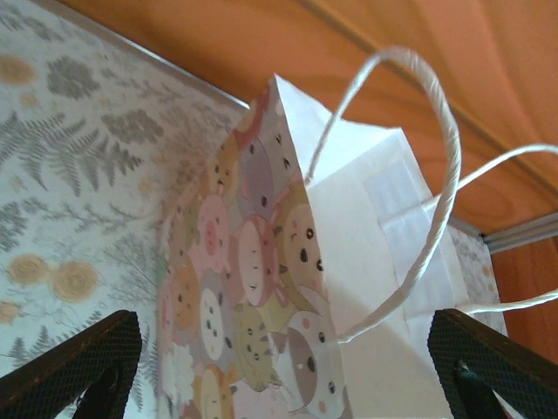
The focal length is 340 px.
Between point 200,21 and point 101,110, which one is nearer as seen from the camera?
point 101,110

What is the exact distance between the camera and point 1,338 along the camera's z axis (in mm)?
287

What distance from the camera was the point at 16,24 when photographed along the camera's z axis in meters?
0.40

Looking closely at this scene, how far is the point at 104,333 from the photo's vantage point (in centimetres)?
7.7

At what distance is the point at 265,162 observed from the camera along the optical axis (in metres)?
0.20

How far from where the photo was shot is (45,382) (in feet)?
0.20

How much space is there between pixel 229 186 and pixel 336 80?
0.38 meters

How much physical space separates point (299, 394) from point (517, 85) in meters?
0.57

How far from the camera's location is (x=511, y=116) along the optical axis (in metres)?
0.56

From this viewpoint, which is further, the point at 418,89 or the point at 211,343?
the point at 418,89

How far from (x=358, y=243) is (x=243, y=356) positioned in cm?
11.7

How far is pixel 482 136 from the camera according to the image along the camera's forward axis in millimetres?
606

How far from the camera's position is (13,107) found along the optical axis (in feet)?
1.19

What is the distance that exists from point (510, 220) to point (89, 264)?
887 mm

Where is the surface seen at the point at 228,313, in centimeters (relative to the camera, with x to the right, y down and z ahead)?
(-3.4, 7.1, 22.9)

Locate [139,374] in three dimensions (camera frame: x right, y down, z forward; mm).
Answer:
(-137, 164, 332)

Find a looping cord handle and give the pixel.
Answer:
(436, 219)

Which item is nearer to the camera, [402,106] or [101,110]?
[101,110]
